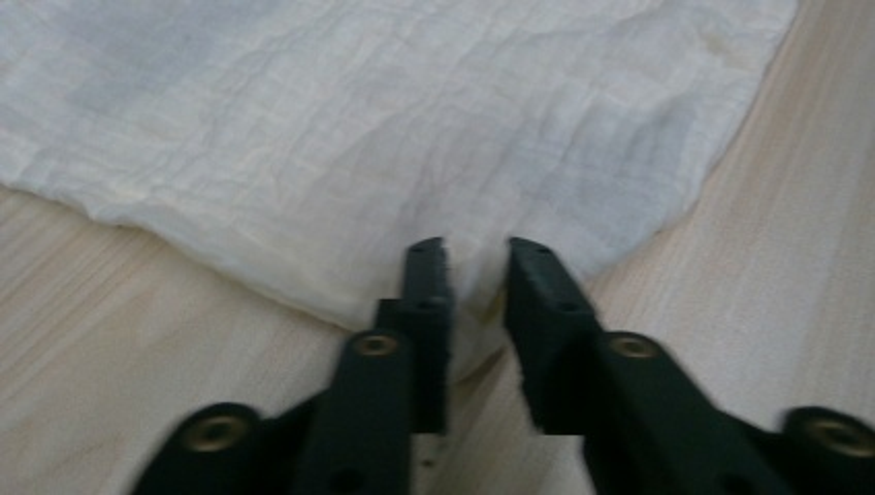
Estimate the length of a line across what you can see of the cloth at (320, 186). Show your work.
Real size ≈ 20.8 cm
Opposite edges: (11, 186), (700, 186)
Size in the image = 700 - 11 = 689 px
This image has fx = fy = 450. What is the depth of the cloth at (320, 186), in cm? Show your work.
Depth = focal length * real size / size in the image = 450 * 20.8 / 689 = 13.6 cm
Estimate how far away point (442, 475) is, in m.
0.104
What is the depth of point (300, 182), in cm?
13.5
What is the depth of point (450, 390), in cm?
11.1
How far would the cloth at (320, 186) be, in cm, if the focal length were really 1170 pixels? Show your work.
Depth = focal length * real size / size in the image = 1170 * 20.8 / 689 = 35.3 cm
